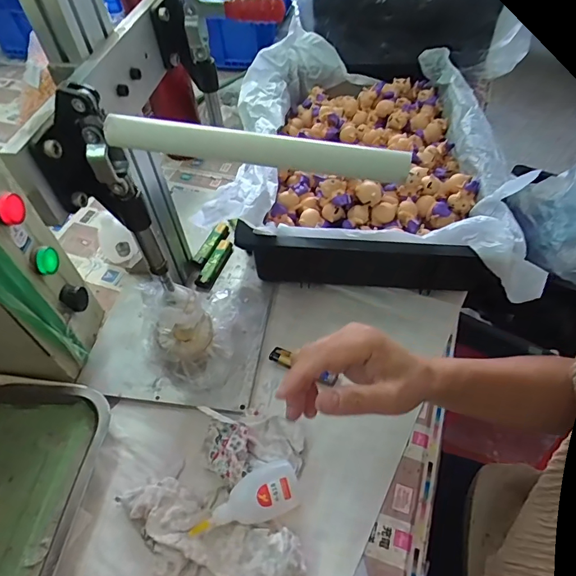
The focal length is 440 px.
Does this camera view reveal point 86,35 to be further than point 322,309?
No

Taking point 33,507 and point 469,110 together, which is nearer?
point 33,507

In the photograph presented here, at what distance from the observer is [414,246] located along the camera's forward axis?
0.486 metres

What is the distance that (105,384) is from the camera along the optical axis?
1.631 ft

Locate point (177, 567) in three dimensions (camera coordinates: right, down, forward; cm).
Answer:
(-9.5, 24.2, 37.8)

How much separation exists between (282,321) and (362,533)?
242mm

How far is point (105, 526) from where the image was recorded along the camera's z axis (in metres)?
0.410

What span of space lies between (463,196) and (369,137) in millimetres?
177

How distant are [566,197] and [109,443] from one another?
2.532 ft

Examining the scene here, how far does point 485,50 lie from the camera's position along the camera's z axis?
2.666ft

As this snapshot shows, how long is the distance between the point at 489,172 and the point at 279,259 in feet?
0.943

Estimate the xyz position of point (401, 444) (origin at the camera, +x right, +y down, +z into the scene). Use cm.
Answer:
(11.5, 15.9, 44.5)

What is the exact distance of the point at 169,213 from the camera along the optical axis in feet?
1.707

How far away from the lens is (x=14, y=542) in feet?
1.303

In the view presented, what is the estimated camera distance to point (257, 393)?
488 mm

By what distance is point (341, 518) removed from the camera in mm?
408

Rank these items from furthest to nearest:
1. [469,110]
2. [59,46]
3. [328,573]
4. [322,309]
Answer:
[469,110] → [322,309] → [328,573] → [59,46]

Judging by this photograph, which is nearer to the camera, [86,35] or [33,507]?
[86,35]

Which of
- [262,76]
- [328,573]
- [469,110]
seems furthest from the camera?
[262,76]

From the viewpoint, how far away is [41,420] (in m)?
0.467

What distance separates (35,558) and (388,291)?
1.498 ft

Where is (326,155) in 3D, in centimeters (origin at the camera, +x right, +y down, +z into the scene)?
(2.4, -8.4, 27.8)

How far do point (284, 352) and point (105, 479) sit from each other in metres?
0.224
